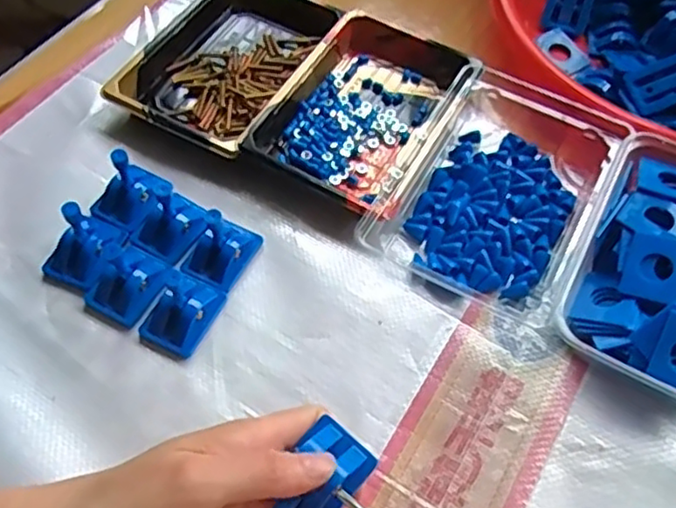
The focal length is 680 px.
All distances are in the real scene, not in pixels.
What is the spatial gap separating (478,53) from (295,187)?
20.0 cm

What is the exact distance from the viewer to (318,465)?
11.32 inches

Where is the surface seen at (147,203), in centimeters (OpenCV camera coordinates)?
(-11.9, -3.2, 42.4)

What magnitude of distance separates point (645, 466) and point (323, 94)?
311mm

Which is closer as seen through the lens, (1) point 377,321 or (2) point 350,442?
(2) point 350,442

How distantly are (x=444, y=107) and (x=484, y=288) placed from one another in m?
0.128

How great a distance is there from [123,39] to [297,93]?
15.5 cm

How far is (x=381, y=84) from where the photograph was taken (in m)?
0.499

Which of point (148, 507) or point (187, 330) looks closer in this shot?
point (148, 507)

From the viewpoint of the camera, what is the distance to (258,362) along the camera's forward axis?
0.381 m

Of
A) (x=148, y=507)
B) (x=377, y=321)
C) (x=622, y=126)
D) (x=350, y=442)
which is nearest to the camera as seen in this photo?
(x=148, y=507)

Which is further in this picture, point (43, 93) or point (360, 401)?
point (43, 93)

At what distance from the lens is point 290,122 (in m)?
0.467

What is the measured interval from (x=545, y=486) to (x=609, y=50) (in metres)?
0.344

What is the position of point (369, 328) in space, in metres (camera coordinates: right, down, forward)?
(0.018, 0.043, 0.394)

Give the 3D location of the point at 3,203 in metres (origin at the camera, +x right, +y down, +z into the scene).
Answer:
(-0.212, -0.032, 0.430)

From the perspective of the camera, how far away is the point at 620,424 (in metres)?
0.370

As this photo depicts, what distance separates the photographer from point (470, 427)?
0.362 m

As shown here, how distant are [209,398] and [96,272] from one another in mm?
104

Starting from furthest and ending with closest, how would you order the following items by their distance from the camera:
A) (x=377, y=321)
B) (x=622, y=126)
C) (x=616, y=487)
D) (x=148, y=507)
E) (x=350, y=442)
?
(x=622, y=126)
(x=377, y=321)
(x=616, y=487)
(x=350, y=442)
(x=148, y=507)

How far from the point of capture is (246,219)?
0.431 m

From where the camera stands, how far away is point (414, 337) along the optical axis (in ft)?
1.289

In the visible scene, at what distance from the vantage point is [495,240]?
0.423 meters
